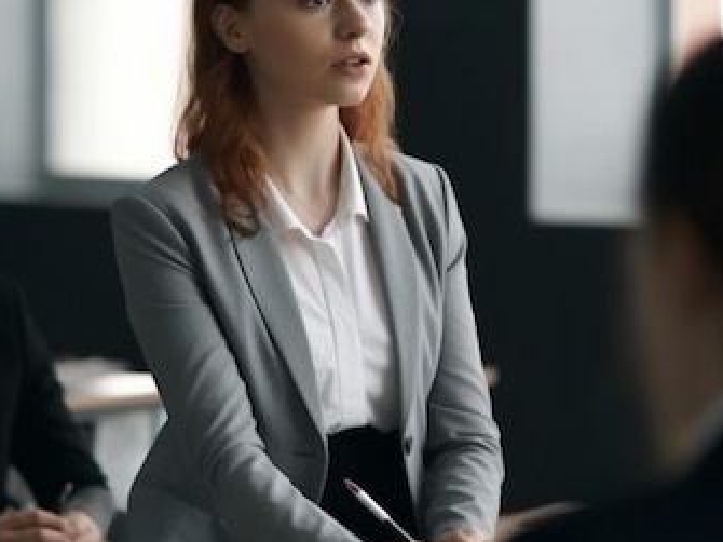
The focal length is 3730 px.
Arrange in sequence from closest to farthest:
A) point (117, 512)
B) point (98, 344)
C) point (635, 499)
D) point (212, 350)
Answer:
point (635, 499)
point (212, 350)
point (117, 512)
point (98, 344)

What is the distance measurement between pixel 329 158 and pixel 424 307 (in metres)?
0.22

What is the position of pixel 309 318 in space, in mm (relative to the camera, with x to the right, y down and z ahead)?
(-60, 55, 4316)

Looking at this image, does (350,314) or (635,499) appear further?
(350,314)

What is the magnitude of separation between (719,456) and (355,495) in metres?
2.18

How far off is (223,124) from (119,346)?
6.80 m

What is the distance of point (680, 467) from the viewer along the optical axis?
2.09m

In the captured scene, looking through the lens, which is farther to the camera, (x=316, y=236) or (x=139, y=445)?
(x=139, y=445)

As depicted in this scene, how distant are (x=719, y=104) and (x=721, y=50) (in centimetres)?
5

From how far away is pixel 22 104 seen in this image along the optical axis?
12084 millimetres

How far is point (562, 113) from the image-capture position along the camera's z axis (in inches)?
380

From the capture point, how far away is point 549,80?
9575 mm

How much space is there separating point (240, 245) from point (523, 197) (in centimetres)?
530

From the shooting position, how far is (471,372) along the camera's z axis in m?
4.56

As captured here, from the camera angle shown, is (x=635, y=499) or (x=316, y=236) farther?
(x=316, y=236)

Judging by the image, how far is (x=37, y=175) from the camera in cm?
1207

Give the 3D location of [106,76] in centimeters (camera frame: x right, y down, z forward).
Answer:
(-81, -62, 1183)

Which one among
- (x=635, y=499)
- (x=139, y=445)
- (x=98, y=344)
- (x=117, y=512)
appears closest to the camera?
(x=635, y=499)

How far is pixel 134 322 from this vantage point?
4.28 metres

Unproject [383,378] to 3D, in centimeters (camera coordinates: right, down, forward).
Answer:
(3, 13, 438)

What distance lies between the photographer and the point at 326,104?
14.7 ft

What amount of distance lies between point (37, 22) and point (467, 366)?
7.62 meters

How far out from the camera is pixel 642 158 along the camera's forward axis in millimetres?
2099
